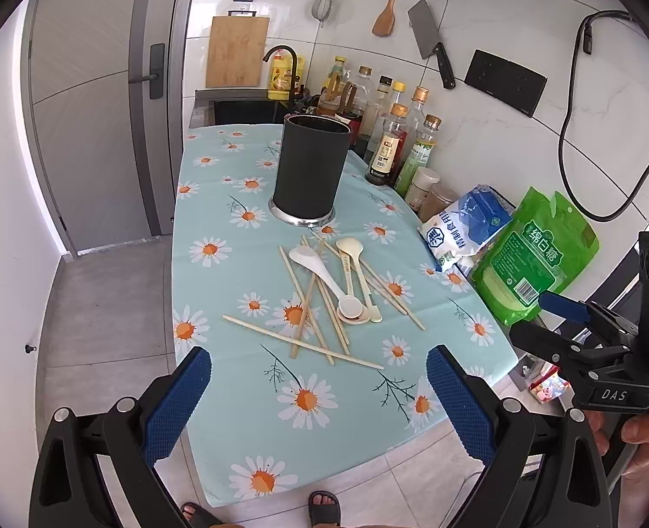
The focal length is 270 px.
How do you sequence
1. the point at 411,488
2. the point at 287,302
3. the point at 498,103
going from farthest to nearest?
the point at 411,488 → the point at 498,103 → the point at 287,302

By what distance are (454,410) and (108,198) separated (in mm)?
1670

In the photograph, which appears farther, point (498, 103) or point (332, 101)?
point (332, 101)

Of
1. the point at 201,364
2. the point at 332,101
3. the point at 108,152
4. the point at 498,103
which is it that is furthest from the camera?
the point at 108,152

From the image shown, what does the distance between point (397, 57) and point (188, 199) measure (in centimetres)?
64.6

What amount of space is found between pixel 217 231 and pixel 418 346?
33.6 centimetres

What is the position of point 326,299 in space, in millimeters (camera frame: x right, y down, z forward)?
(2, 45, 343)

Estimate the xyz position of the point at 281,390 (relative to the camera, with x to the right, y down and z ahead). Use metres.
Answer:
(-0.044, 0.130, 0.251)

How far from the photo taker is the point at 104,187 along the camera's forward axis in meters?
1.049

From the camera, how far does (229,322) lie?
11.56 inches

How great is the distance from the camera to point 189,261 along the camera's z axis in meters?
0.340

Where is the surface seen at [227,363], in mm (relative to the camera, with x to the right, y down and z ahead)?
(-103, 105, 258)

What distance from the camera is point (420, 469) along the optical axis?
0.895m

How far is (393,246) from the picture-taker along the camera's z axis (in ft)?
1.500

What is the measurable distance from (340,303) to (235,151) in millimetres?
481

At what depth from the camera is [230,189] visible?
47.7 cm

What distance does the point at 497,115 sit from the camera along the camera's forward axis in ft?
1.217

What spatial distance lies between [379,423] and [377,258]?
252 mm

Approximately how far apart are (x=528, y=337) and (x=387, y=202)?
0.470 metres

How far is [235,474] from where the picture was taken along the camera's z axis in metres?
0.180

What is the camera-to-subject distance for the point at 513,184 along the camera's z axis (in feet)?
1.253

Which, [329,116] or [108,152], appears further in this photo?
[108,152]

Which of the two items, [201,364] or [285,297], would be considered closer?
[201,364]
